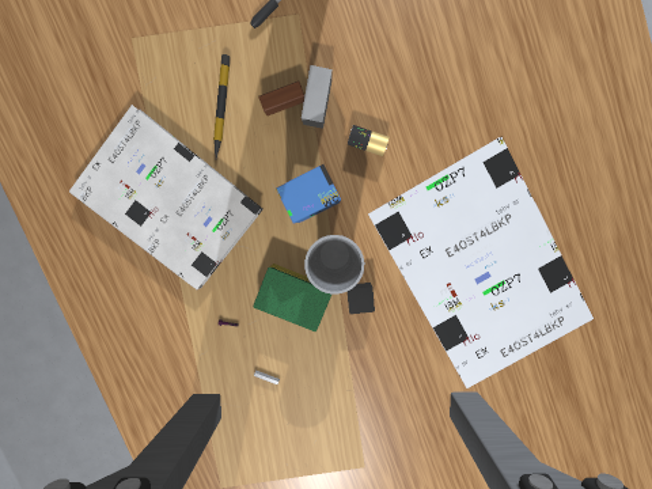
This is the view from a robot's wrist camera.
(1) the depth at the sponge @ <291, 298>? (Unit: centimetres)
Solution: ~48.0 cm
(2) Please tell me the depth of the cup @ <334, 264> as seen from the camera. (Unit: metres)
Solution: ~0.509 m
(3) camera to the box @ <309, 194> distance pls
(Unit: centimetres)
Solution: ~41.3 cm
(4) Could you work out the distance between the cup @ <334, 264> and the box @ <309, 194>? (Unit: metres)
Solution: ~0.131 m
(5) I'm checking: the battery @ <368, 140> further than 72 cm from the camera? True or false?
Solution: false
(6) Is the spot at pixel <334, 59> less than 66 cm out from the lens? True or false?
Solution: true
